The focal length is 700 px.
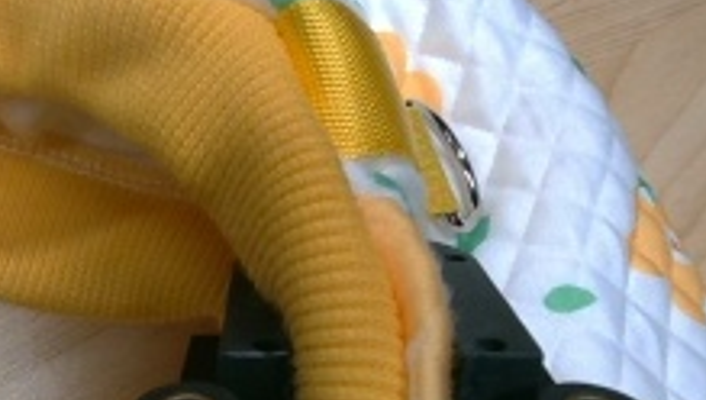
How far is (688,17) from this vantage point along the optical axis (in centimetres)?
23.2

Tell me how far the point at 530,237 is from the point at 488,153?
0.023m

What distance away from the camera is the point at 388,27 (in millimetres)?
154

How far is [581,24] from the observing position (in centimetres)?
22.2

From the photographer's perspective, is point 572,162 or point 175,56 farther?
point 572,162

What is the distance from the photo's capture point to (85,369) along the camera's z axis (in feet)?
0.452

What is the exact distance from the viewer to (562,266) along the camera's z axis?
11.6cm

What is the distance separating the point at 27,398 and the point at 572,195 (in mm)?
111

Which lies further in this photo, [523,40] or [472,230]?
[523,40]

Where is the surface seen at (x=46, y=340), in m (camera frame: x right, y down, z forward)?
(-0.064, 0.029, 0.139)

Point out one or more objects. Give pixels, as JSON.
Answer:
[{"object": "metal ring", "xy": [452, 172]}]

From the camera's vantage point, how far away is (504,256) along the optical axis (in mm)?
119

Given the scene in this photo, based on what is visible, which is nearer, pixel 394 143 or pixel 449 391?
pixel 449 391

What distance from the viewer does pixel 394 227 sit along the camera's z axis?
0.289 ft

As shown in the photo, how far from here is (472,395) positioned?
7.7 cm

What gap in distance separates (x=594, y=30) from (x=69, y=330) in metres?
0.172

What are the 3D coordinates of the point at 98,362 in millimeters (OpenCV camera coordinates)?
(-53, 34, 139)

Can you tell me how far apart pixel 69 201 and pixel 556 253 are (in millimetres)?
80
